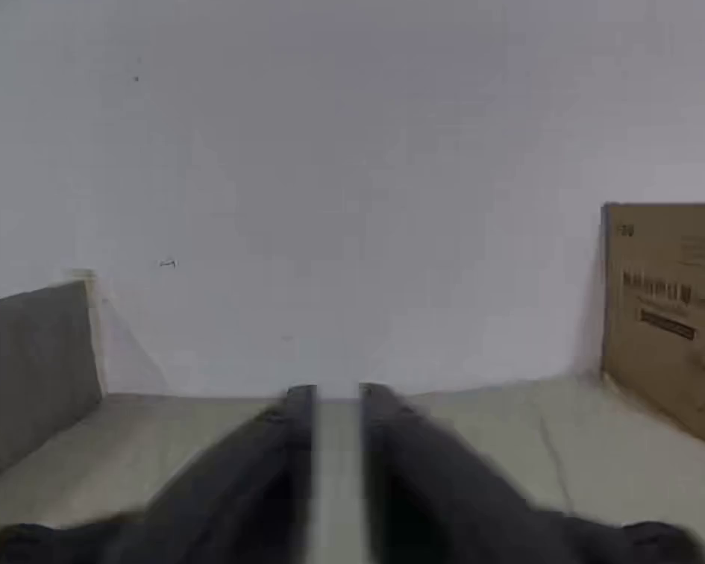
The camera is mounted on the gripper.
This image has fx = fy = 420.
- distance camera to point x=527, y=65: 1.034 m
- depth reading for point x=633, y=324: 0.998 m
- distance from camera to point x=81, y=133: 1.056 m
